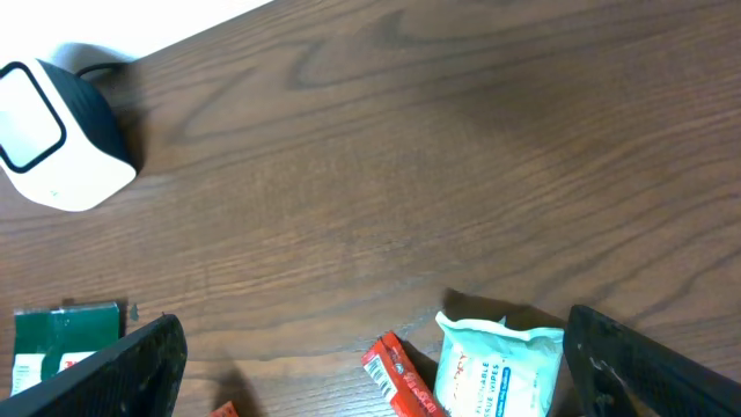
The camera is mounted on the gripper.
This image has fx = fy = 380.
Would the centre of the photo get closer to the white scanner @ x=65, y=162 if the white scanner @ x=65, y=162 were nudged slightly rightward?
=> yes
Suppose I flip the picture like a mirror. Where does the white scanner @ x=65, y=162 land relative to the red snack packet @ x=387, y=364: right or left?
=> right
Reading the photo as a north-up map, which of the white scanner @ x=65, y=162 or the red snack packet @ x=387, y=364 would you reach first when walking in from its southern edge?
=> the red snack packet
